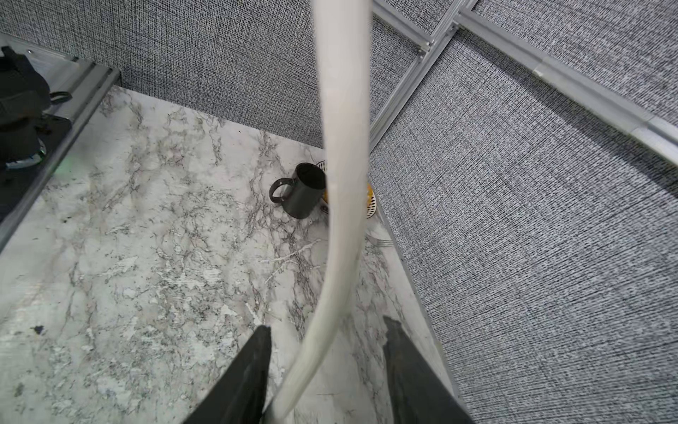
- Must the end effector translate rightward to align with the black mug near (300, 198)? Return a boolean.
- False
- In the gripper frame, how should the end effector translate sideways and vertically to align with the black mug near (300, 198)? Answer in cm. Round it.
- It's 7 centimetres left and 13 centimetres down in the gripper's frame.
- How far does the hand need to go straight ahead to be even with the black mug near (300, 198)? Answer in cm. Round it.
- Looks like 41 centimetres.
